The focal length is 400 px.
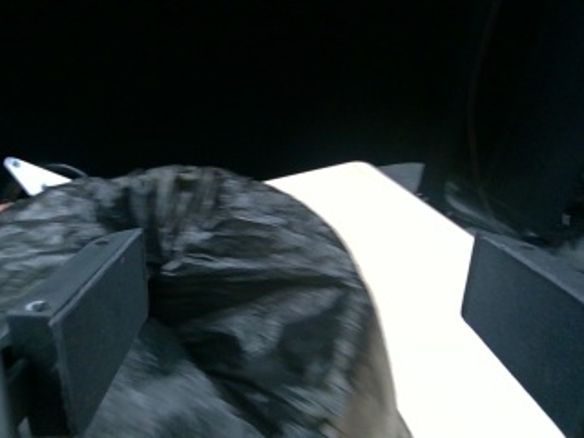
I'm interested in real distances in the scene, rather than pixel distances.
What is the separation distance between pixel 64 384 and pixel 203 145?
50.70 inches

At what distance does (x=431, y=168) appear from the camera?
1.687 meters

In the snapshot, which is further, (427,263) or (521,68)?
(521,68)

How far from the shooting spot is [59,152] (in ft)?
3.644

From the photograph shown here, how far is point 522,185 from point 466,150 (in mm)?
246

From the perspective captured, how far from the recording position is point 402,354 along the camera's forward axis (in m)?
0.395

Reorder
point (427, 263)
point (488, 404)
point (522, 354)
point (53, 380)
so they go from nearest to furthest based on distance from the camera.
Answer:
point (53, 380) → point (522, 354) → point (488, 404) → point (427, 263)

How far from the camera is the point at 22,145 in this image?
1.060 metres

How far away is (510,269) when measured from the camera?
0.288 ft

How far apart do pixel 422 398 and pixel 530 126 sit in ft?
4.649

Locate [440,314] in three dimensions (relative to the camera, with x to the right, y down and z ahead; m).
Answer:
(0.161, 0.104, 0.440)

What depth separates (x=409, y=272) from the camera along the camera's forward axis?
1.625 ft

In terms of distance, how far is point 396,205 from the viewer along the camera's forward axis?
619mm

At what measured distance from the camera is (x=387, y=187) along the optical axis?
2.177 feet

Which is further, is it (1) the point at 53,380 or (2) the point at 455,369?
(2) the point at 455,369

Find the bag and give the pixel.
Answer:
(245,274)

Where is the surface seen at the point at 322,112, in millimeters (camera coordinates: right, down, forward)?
(106, -382, 1430)

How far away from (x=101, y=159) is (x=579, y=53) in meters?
1.525
